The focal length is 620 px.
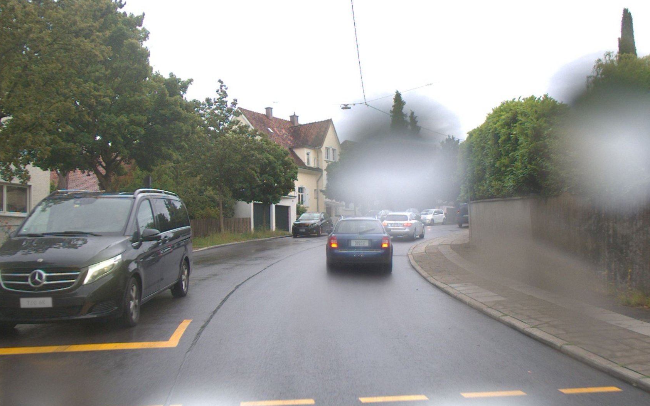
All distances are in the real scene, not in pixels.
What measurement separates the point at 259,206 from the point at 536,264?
33112mm

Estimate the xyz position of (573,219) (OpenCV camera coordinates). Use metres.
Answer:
(4.98, 0.31, 12.45)

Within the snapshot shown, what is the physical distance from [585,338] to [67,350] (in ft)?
19.9

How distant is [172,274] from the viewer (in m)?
10.4

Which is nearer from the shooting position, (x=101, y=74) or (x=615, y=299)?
(x=615, y=299)

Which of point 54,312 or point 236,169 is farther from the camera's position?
point 236,169

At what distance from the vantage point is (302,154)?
5704 centimetres

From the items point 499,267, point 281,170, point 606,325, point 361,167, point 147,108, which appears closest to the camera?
point 606,325

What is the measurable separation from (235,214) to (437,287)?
32.5 meters

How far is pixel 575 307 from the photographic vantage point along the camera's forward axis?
31.3 ft

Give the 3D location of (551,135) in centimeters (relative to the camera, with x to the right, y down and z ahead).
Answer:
(488, -139, 1339)

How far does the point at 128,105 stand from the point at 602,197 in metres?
14.7

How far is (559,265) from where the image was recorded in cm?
1303

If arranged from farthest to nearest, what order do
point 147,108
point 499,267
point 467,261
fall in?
1. point 147,108
2. point 467,261
3. point 499,267

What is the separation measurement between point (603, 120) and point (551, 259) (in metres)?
4.07

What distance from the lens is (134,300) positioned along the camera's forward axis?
8396 mm

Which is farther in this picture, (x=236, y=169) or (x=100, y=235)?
(x=236, y=169)

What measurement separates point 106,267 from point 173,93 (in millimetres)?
15018

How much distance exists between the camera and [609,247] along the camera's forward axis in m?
10.9

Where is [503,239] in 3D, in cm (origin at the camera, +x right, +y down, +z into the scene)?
(499, 98, 1736)

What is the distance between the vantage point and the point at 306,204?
56391mm

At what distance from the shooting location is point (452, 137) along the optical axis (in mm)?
67294

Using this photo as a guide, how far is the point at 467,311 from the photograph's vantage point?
10.0 metres
